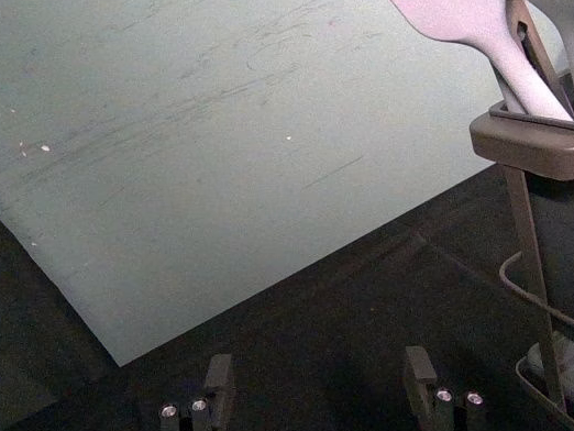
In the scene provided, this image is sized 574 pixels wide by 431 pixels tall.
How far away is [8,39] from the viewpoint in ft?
1.825

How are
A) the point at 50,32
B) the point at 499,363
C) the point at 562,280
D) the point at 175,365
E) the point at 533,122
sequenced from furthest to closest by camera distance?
the point at 50,32 > the point at 175,365 > the point at 499,363 > the point at 562,280 > the point at 533,122

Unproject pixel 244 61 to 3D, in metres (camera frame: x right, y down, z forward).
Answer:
(-0.064, -0.234, 0.646)

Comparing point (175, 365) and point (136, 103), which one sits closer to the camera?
point (175, 365)

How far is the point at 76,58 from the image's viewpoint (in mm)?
585

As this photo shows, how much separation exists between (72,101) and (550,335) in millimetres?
621

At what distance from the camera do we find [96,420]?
0.487 metres

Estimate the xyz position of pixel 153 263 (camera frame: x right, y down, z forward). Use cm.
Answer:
(-21.5, 7.7, 71.1)

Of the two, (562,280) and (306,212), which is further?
(306,212)

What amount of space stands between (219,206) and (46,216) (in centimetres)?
25.1

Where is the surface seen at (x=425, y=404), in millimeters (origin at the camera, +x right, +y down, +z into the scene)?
(45, 61, 142)

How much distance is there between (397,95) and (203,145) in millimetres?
341

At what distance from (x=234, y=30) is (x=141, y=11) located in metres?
0.130

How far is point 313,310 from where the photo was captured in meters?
0.501

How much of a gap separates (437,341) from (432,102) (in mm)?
485

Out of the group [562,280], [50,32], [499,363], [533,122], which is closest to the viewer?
[533,122]

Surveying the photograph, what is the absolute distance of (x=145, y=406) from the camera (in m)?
0.477

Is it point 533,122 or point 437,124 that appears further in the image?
point 437,124

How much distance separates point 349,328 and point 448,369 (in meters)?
0.111

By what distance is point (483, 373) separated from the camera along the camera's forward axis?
379 millimetres

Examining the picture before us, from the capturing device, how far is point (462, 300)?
1.460 feet

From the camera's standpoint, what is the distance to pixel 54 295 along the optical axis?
2.106 feet

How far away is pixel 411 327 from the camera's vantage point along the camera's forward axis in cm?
44.0
